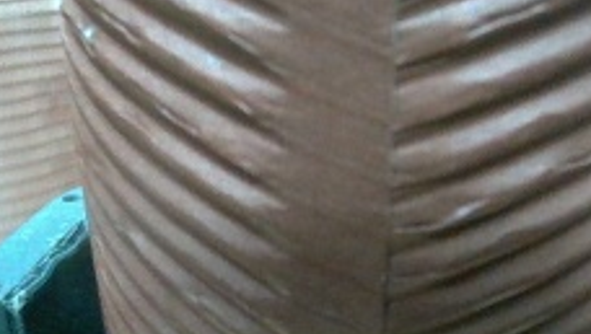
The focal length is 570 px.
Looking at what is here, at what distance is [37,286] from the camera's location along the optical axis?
2.70 inches

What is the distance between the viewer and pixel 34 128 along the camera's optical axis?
0.145 meters

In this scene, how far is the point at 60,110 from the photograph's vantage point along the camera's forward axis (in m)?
0.148

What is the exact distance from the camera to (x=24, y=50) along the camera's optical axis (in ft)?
0.461

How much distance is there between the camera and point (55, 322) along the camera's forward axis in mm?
72

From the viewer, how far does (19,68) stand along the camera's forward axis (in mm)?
141

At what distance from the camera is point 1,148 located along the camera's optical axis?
0.142 m

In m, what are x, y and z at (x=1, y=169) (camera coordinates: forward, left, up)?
(0.143, 0.073, -0.001)

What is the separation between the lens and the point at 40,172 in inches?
5.80

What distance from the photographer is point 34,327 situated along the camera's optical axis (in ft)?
0.223
